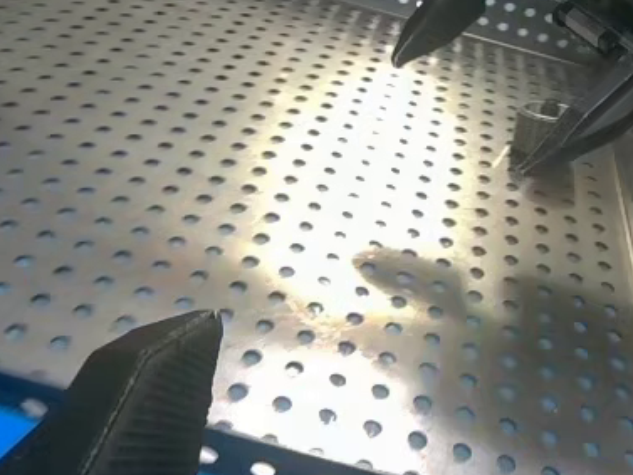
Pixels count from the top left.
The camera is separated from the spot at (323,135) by 34 cm.
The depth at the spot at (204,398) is 10 cm.
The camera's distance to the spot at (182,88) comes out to 36 cm.
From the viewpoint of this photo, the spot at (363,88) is 39 cm away.
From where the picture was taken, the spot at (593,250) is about 30 cm away.
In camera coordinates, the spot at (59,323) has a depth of 23 cm.
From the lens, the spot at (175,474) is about 8 cm away.
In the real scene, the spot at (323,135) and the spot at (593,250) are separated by 15 cm, point to point.
